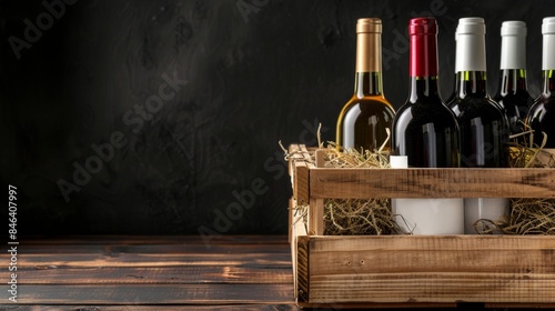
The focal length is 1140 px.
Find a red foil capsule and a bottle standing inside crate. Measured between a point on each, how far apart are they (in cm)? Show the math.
Red foil capsule: pixel (423, 47), depth ~ 125.2 cm
Bottle standing inside crate: pixel (426, 138), depth ~ 126.0 cm
Difference across the image ~ 10.0 cm
Depth difference = 126.0 - 125.2 = 0.8 cm
Straight-line distance = sqrt(difference across the image**2 + depth difference**2) = sqrt(10.0**2 + 0.8**2) = 10.0 cm
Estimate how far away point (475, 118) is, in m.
1.295
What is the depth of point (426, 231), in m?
1.219
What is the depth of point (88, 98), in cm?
184.3
